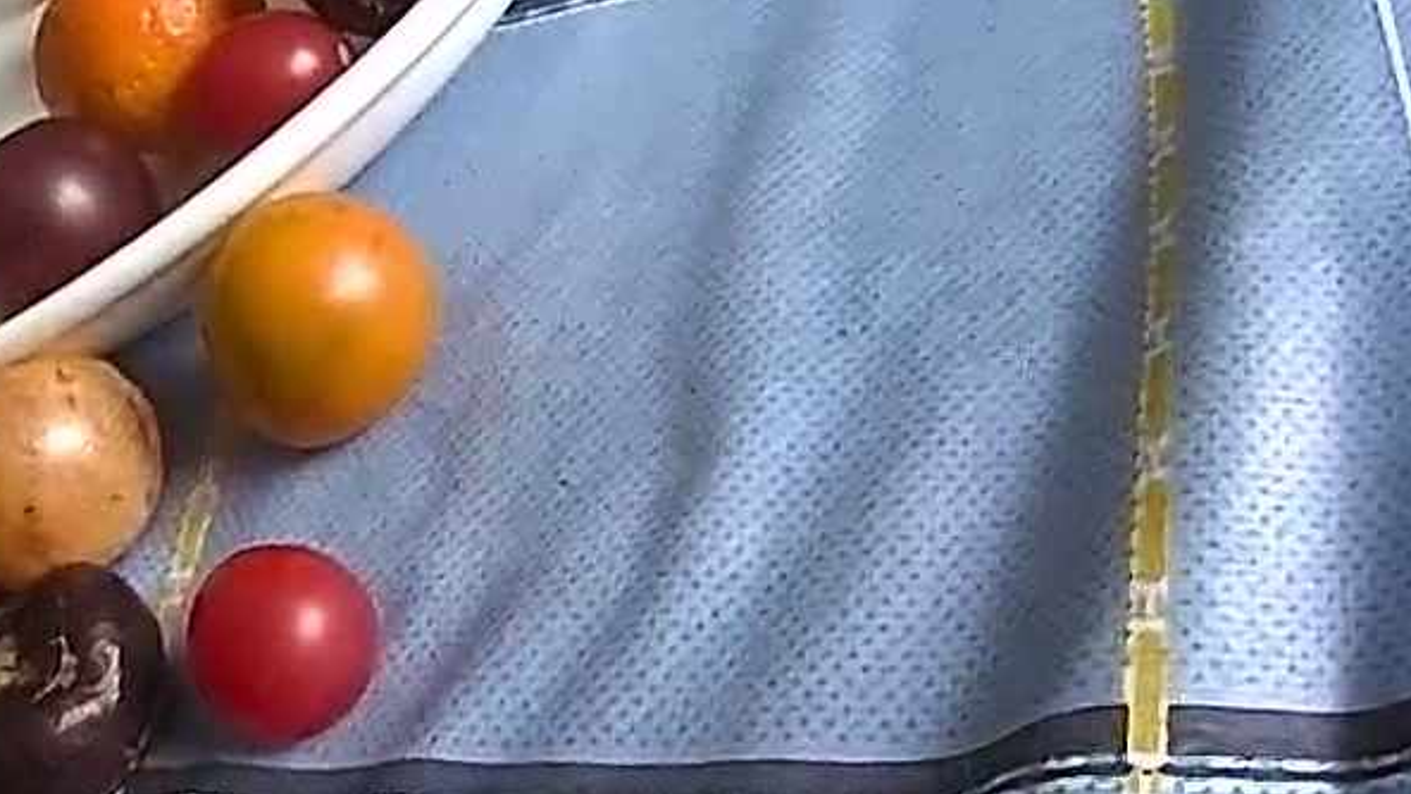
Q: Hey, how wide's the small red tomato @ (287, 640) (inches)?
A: 1.1 in
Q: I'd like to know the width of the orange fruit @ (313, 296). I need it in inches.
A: 1.5 in
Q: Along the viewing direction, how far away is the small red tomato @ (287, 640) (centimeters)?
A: 19.0 cm
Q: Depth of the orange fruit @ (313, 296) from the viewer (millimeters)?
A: 209 mm
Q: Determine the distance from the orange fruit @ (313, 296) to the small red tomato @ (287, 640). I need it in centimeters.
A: 5.2 cm
